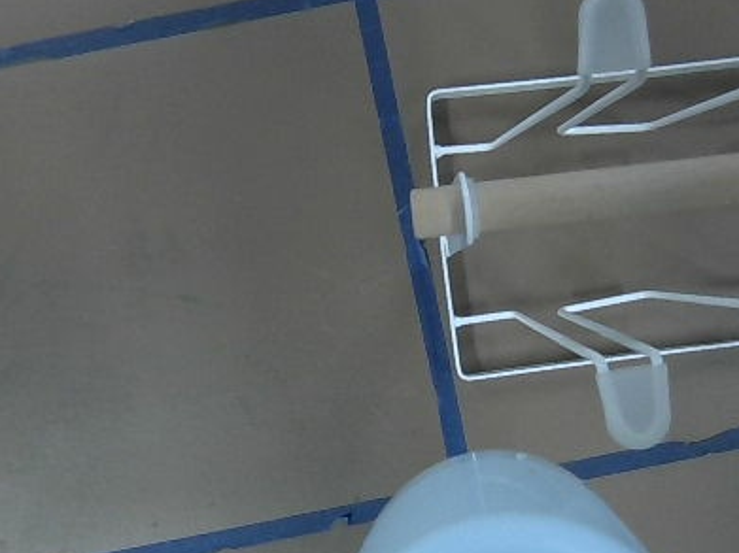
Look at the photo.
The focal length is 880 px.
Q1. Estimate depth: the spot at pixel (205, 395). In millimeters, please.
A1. Around 413 mm.

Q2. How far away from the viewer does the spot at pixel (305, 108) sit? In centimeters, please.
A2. Looks like 41.2 cm.

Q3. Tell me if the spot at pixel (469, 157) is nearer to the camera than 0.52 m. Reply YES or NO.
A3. YES

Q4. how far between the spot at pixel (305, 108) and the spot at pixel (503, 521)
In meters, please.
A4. Close to 0.299 m.

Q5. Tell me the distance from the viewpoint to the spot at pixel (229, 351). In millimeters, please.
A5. Roughly 413 mm.

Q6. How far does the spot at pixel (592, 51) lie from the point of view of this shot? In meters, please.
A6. I'd say 0.248 m.

